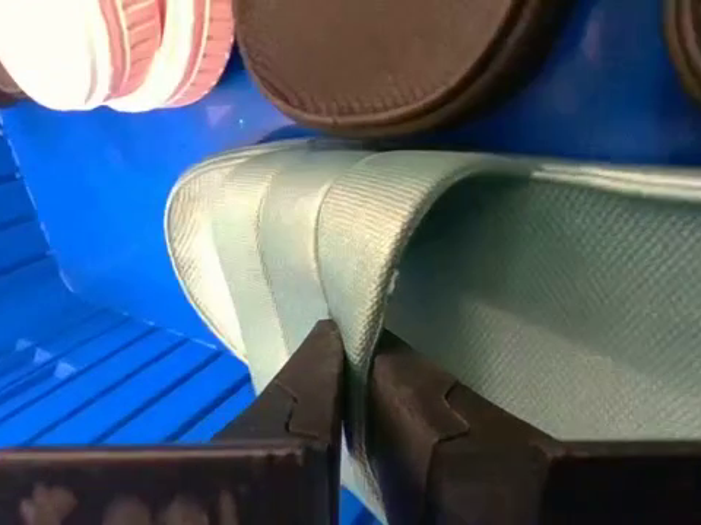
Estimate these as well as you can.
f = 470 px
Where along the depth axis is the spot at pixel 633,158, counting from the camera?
12.2 cm
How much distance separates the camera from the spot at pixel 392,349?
9.0 cm
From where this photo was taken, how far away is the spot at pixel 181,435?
22.9 cm
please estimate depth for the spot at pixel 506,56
9.9 cm
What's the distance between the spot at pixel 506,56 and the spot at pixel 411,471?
8.1 cm
